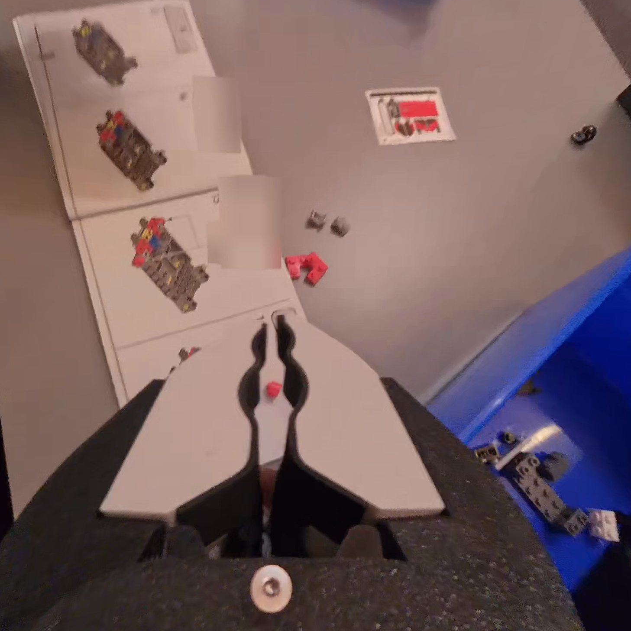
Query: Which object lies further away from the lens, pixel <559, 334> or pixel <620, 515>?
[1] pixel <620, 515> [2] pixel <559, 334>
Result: 1
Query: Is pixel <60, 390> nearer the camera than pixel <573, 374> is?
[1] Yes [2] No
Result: 1
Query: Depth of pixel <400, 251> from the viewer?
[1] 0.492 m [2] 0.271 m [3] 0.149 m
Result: 2
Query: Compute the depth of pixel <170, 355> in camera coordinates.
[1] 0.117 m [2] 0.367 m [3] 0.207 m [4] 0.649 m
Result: 3
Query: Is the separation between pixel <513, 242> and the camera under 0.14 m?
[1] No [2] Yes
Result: 1
